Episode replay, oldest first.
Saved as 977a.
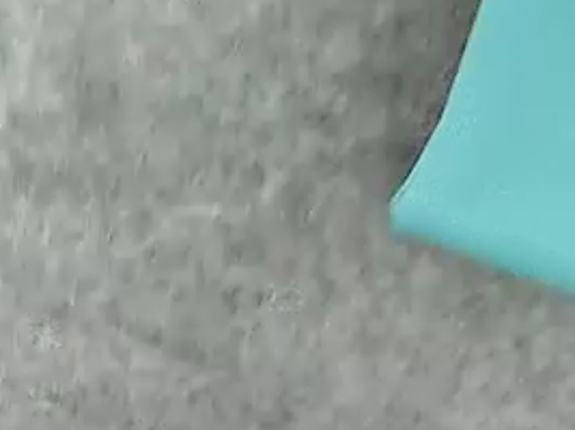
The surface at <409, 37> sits 23.4 centimetres from the camera.
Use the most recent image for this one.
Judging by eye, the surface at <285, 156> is 23.5 centimetres from the camera.
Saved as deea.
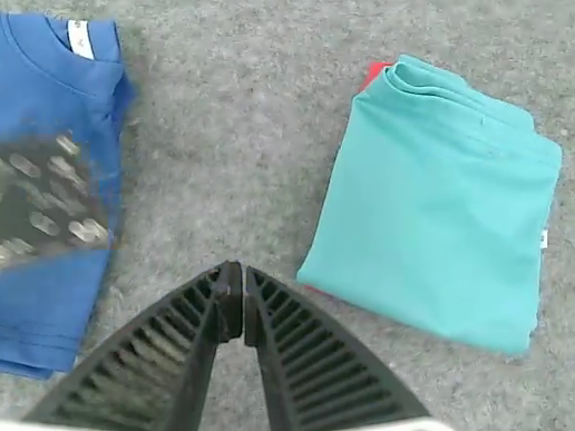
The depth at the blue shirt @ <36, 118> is 28.3 centimetres.
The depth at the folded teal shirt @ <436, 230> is 31.6 centimetres.
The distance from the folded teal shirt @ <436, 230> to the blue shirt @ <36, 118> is 24.6 centimetres.
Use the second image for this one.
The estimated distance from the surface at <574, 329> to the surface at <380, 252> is 16.6 centimetres.
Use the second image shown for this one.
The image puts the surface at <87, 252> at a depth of 29.0 centimetres.
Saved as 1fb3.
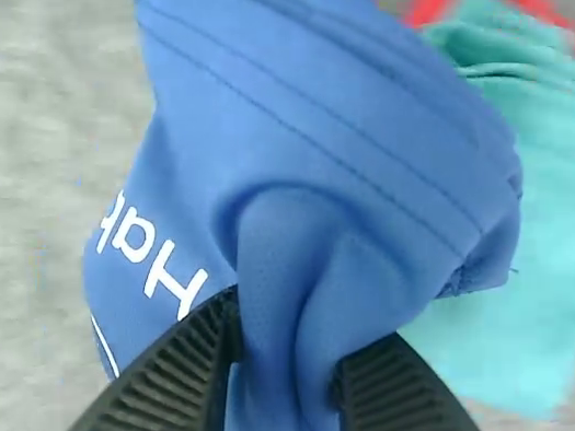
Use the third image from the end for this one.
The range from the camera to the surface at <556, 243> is 21.5 centimetres.
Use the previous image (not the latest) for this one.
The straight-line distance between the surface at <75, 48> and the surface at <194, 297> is 23.0 centimetres.
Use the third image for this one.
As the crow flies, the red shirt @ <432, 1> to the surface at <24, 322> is 25.5 centimetres.
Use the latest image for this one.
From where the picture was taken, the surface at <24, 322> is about 25.2 centimetres away.
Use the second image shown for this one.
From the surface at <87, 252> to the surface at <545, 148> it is 29.0 centimetres.
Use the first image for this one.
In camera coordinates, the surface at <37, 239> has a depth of 23.2 centimetres.
